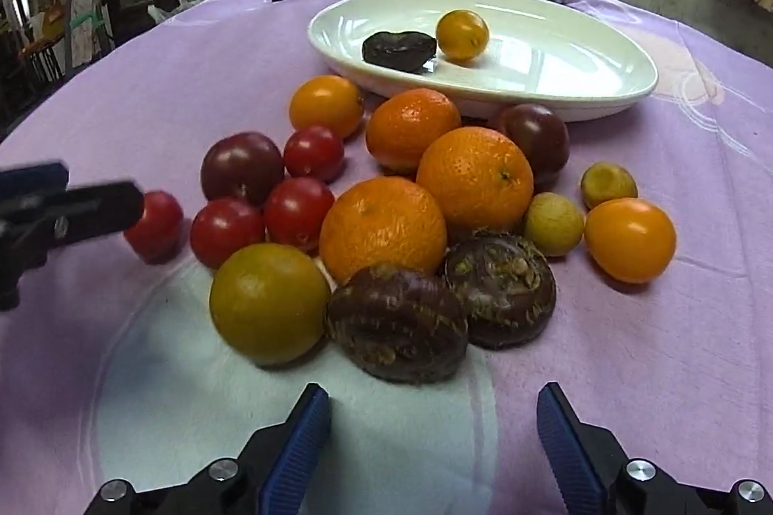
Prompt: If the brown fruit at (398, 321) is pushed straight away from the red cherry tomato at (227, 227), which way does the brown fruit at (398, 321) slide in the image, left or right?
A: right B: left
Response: A

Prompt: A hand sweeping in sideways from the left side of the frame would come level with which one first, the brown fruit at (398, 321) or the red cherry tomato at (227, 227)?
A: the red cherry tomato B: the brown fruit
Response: A

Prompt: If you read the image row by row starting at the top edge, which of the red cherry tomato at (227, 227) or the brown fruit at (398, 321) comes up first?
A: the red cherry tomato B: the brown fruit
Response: A

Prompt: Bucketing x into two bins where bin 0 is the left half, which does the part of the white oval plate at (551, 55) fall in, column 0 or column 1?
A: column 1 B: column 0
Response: A

